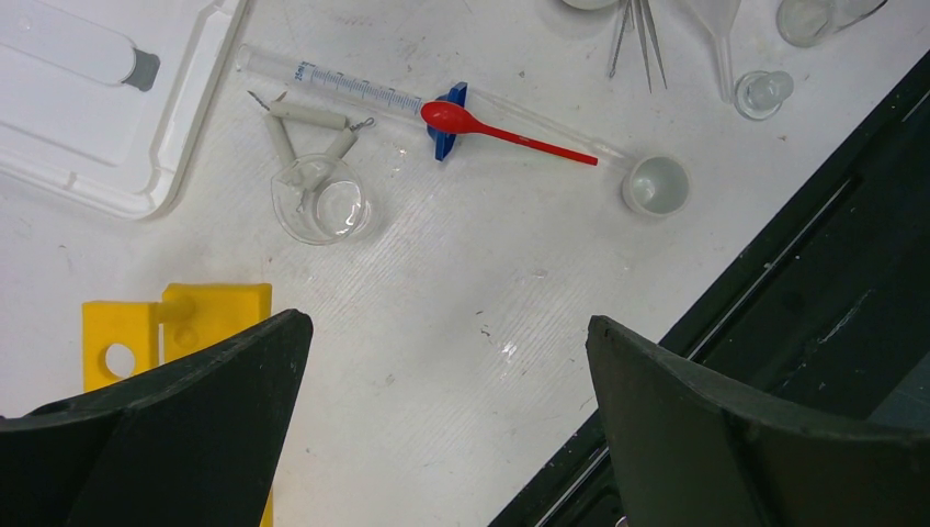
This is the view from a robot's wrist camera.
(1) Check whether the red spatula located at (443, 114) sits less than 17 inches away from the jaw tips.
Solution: Yes.
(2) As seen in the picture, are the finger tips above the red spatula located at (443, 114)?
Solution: No.
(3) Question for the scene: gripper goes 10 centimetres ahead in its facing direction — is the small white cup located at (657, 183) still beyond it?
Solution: Yes.
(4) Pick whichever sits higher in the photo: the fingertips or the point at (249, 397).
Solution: The fingertips.
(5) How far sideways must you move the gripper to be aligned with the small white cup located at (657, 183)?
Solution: Right: 15.3 centimetres.
